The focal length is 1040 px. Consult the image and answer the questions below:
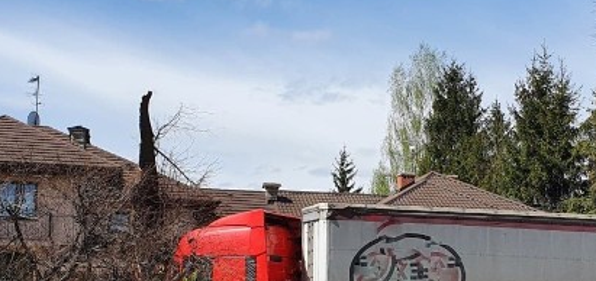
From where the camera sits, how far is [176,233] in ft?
53.9

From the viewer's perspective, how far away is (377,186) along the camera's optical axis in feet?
195

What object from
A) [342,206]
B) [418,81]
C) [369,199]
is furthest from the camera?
[418,81]

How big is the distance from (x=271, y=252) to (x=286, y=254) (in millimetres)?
320

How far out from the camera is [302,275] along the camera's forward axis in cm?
1673

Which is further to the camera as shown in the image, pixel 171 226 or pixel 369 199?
pixel 369 199

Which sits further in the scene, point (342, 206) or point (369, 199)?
point (369, 199)

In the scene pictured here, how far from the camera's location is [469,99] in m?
59.7

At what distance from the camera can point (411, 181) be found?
142 ft

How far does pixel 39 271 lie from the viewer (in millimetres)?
16300

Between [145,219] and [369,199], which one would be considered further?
[369,199]

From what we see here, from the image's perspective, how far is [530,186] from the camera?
49.2 m

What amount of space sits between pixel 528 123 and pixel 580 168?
3331 millimetres

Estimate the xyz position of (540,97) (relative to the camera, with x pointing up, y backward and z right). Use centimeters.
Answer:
(209, -5059, 1182)

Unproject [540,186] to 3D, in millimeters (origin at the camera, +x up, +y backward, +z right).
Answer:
(-2164, -49125, 11519)

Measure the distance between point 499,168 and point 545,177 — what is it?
4058mm

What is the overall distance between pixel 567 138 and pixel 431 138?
34.6ft

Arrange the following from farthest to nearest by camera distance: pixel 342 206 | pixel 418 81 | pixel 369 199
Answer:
1. pixel 418 81
2. pixel 369 199
3. pixel 342 206

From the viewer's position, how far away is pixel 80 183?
17.6 meters

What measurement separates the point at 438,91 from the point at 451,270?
143 ft

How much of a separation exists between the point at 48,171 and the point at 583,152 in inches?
1146

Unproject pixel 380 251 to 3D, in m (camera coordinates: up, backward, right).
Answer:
(-1.73, -16.16, 1.29)

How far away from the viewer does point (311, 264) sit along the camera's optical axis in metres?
16.4
